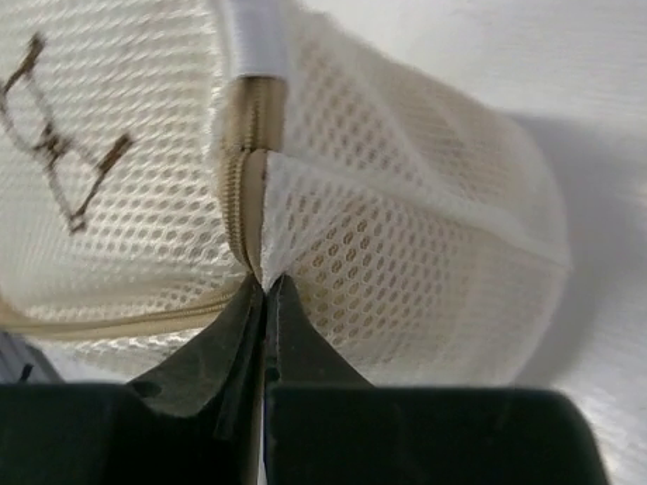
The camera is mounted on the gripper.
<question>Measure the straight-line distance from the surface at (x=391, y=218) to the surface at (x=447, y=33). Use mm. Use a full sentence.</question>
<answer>The segment joining the surface at (x=391, y=218) and the surface at (x=447, y=33) has a length of 180 millimetres.</answer>
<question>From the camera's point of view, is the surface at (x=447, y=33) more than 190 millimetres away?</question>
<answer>yes</answer>
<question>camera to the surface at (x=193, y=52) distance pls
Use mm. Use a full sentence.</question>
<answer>The distance from the camera to the surface at (x=193, y=52) is 127 millimetres.</answer>
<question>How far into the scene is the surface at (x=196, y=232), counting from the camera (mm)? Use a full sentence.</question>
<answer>The surface at (x=196, y=232) is at a depth of 140 millimetres.</answer>
